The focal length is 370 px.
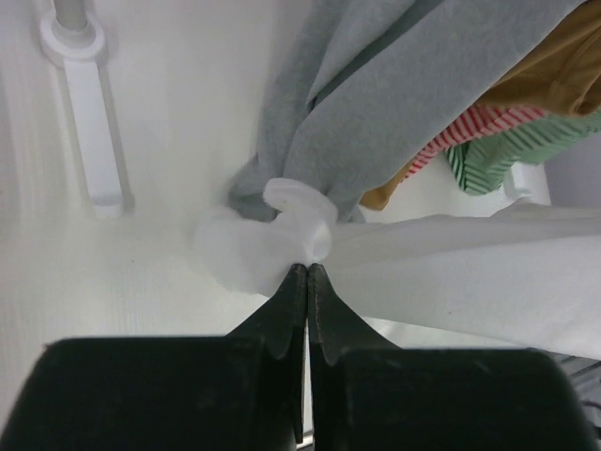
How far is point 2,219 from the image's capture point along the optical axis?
0.334 m

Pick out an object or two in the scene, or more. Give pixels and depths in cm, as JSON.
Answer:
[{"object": "white fabric", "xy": [452, 282], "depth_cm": 16.7}]

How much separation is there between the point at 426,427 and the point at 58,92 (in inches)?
17.77

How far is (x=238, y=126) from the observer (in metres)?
0.445

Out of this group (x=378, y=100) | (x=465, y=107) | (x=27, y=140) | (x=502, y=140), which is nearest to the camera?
(x=465, y=107)

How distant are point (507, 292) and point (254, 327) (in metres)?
0.130

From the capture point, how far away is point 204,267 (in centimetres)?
40.6

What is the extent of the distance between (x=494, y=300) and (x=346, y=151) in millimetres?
258

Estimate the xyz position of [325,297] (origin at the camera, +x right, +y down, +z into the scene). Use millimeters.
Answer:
(6, 21, 107)

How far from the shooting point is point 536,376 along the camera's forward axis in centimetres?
3.2

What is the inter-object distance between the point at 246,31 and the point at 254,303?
34.1 cm

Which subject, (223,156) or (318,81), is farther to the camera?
(223,156)

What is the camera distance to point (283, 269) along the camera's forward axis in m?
0.169

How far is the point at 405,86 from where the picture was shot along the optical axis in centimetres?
30.1

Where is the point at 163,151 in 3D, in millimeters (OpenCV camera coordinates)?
(-156, -82, 404)

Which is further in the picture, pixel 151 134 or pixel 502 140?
pixel 502 140

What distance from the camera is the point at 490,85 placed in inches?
9.76

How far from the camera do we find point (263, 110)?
45.5cm
